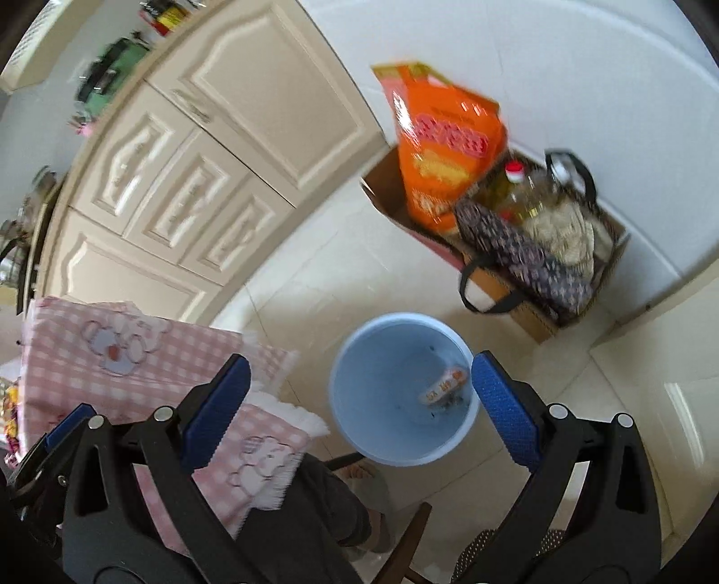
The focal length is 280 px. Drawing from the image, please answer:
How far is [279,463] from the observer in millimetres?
221

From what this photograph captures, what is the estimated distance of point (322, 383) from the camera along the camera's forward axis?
748 millimetres

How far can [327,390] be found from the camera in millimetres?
736

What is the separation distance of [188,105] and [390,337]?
72.5 cm

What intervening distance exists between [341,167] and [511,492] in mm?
1090

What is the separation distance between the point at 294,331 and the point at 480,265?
635 millimetres

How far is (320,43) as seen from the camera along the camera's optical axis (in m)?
0.552

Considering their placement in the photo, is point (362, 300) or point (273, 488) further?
point (362, 300)

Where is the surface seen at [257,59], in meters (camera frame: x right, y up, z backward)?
(-0.265, 0.553, -0.507)

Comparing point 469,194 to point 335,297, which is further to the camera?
point 335,297

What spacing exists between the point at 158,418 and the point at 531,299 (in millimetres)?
427

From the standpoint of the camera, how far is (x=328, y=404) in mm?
719

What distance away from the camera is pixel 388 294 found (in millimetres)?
760

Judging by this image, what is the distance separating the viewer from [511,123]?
36.8 centimetres

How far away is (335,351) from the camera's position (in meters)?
0.771

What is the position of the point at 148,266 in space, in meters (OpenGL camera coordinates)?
(-0.691, 0.035, -0.707)

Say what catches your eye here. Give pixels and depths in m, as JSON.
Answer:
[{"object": "pink checked tablecloth", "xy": [135, 342], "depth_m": 0.252}, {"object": "orange bag", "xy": [445, 148], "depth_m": 0.486}, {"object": "patterned tote", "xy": [526, 261], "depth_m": 0.351}, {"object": "light blue bin", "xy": [360, 360], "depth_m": 0.494}, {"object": "trash", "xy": [443, 389], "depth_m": 0.538}]

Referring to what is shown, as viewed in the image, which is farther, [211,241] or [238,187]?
[211,241]
